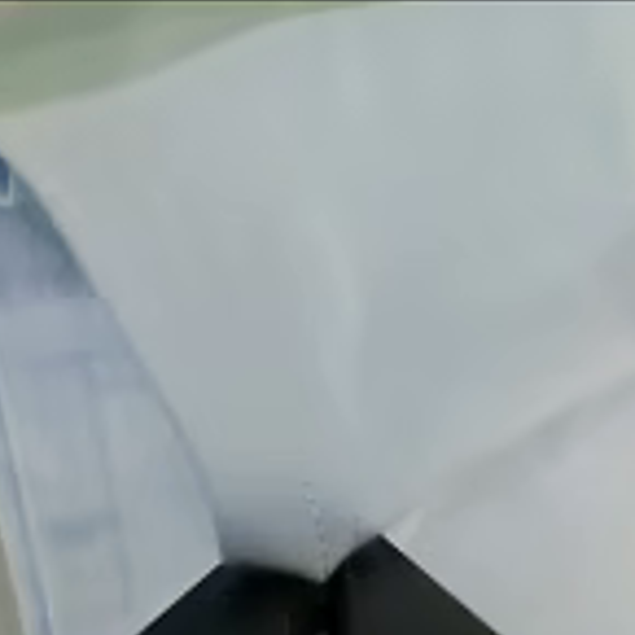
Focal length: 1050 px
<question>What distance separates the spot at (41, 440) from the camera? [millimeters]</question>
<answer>About 228 millimeters.</answer>
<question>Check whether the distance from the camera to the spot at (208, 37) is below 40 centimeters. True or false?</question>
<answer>True</answer>
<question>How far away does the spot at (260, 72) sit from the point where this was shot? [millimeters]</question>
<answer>Around 236 millimeters.</answer>
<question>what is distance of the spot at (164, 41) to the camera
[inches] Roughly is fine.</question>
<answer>Looks like 9 inches.</answer>
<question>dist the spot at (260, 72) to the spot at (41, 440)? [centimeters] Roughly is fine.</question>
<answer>About 9 centimeters.</answer>
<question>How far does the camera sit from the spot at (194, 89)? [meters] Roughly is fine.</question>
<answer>It's roughly 0.23 meters from the lens.</answer>
